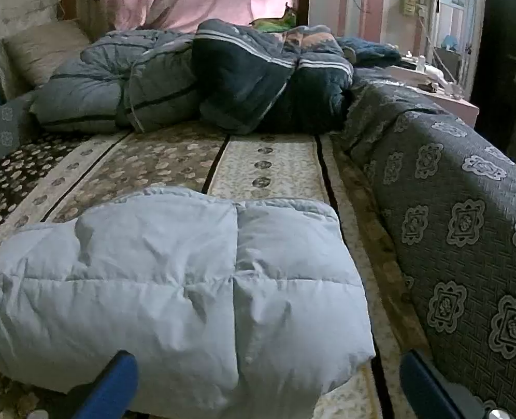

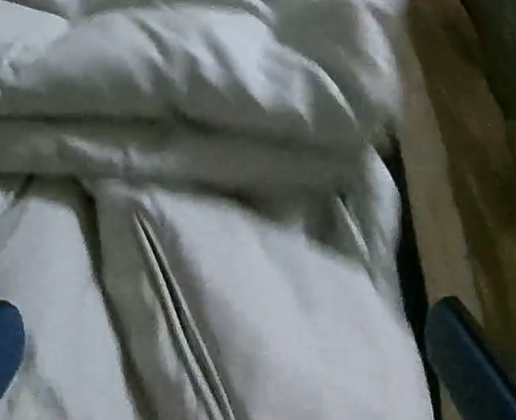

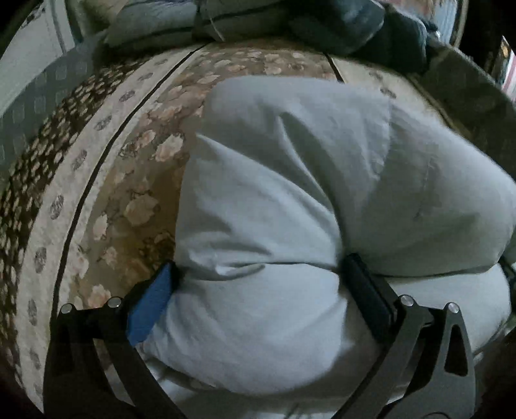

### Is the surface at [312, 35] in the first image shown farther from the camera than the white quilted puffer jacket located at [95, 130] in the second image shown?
Yep.

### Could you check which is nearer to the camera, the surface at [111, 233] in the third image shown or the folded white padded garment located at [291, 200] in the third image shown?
The folded white padded garment located at [291, 200] in the third image shown.

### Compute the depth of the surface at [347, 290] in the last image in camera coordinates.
~9.4 centimetres.

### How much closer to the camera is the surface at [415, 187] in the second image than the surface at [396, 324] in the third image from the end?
9.6 centimetres.

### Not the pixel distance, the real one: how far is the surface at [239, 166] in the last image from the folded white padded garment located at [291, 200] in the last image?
~3.0 centimetres.

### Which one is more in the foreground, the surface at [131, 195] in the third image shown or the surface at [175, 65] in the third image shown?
The surface at [131, 195] in the third image shown.

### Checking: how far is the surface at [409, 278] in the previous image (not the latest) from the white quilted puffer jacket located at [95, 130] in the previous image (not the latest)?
~17.0 centimetres.

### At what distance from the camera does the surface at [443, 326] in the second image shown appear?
~10.4 centimetres.

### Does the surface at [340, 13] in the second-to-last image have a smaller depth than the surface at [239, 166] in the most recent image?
Nope.

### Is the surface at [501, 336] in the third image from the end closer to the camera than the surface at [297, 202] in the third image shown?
Nope.

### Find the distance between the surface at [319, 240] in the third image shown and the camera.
~9.9 centimetres.

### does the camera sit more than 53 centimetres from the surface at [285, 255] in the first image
Nope.

